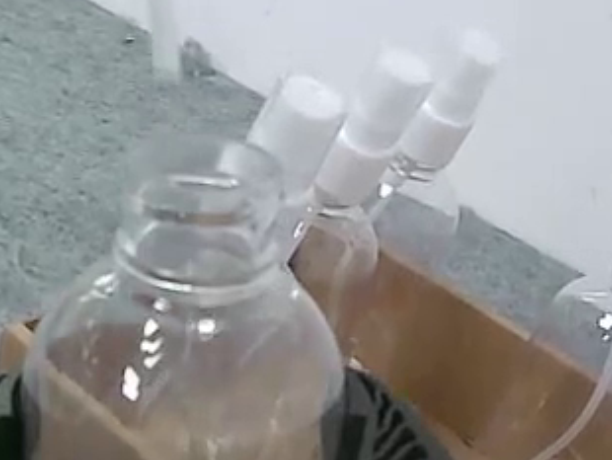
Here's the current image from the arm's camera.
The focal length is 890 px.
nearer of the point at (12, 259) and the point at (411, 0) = the point at (12, 259)
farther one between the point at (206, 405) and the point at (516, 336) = the point at (516, 336)
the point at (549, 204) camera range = 19.3 inches
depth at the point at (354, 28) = 21.0 inches
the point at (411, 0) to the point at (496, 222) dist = 5.2 inches
